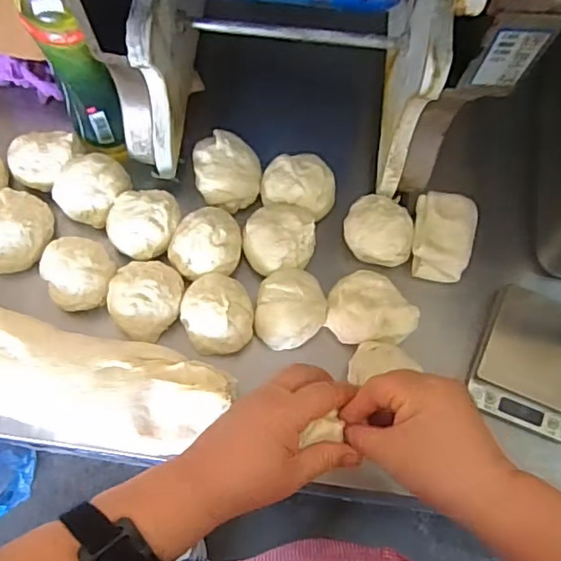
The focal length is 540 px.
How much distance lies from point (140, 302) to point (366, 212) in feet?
0.739

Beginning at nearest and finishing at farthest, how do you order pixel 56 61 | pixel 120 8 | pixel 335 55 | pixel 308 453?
pixel 308 453 → pixel 120 8 → pixel 56 61 → pixel 335 55

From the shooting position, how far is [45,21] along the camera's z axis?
444mm

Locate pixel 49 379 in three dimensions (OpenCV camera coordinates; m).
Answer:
(-0.202, 0.088, 0.453)

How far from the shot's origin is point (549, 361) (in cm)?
51.7

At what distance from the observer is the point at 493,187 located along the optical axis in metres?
0.681

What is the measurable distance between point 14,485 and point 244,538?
0.528 m

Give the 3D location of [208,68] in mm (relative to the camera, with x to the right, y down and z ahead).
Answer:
(-81, -220, 632)

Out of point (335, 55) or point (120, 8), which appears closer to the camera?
point (120, 8)

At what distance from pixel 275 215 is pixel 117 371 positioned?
0.207 m

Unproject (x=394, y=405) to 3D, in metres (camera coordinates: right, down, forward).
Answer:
(0.071, 0.081, 0.341)

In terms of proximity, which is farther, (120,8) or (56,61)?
(56,61)

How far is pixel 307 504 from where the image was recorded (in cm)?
117.8

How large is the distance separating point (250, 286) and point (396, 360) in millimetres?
169

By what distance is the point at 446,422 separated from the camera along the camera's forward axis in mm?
322

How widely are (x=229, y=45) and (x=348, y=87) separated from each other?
0.453 feet

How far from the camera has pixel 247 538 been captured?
3.787 feet

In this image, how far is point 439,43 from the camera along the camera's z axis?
0.420 meters

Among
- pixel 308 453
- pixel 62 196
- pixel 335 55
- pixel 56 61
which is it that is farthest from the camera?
pixel 335 55

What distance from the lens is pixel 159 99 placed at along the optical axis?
49.7cm

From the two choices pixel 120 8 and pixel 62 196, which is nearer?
pixel 120 8

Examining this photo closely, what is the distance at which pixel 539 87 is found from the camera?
2.128 ft
